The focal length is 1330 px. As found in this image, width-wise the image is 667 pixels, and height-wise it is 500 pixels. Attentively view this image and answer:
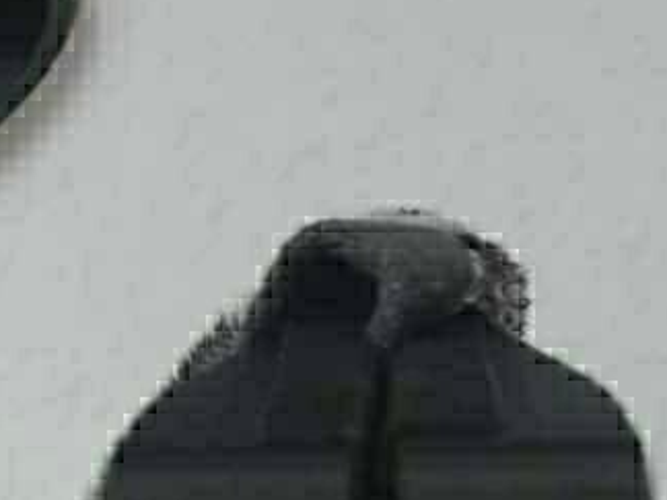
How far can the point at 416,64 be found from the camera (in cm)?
46.2

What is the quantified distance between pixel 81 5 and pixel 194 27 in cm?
6.0

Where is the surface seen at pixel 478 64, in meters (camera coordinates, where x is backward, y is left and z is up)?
(-0.453, -0.050, 0.064)

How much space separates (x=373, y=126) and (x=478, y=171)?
47 millimetres

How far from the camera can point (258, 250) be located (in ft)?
1.364

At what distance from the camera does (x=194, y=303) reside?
1.331 feet

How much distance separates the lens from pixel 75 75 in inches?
20.32

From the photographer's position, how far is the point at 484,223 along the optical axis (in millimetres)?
397

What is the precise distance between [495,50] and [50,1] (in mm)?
194

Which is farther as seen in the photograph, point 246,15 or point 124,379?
point 246,15

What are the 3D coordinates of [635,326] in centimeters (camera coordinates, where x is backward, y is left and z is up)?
(-35.3, -8.1, -2.1)

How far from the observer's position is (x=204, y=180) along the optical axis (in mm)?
448

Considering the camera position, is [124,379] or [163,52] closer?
[124,379]

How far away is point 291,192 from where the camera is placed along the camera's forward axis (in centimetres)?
43.2

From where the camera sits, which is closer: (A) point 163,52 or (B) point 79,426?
(B) point 79,426

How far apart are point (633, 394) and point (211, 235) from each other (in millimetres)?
152

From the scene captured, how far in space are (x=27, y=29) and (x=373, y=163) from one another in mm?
186

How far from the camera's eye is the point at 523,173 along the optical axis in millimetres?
408

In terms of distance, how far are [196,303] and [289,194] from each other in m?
0.050

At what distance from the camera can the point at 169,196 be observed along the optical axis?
447 mm

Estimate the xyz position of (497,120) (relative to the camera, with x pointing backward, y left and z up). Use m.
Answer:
(-0.430, -0.053, 0.042)
